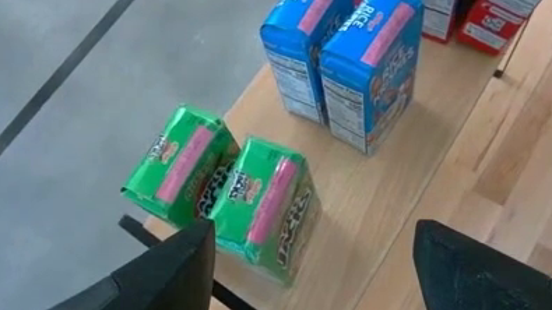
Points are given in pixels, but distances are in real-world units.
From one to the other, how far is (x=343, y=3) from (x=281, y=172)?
0.144 meters

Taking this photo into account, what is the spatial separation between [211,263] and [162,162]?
7.88 inches

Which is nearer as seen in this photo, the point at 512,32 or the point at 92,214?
the point at 512,32

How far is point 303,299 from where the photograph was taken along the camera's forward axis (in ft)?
1.187

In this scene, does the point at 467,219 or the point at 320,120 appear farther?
the point at 467,219

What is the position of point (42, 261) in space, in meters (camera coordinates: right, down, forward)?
(-0.800, 0.367, 1.544)

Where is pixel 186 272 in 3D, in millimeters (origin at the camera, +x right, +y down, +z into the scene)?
(-16, 21, 80)

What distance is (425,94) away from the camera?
0.416 m

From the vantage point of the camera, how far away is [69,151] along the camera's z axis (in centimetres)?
171.9

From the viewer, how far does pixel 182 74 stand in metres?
1.765

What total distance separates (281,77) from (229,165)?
90mm

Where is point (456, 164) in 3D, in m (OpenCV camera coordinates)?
(0.215, 0.011, 0.535)

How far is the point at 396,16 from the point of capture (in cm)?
30.5

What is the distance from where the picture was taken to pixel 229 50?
1.765 m

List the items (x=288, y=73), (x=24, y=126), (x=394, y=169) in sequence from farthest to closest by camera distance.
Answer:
(x=24, y=126) > (x=394, y=169) > (x=288, y=73)

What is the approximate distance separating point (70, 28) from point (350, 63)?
1.997 meters

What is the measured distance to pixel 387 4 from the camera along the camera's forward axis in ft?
1.013

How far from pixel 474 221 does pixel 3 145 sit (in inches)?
72.23

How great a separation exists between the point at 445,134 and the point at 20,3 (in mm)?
2288

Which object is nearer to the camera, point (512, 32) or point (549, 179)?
point (512, 32)

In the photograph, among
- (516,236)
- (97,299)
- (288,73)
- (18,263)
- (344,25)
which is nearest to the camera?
(97,299)

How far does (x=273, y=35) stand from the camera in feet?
1.064

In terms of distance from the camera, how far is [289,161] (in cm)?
27.8
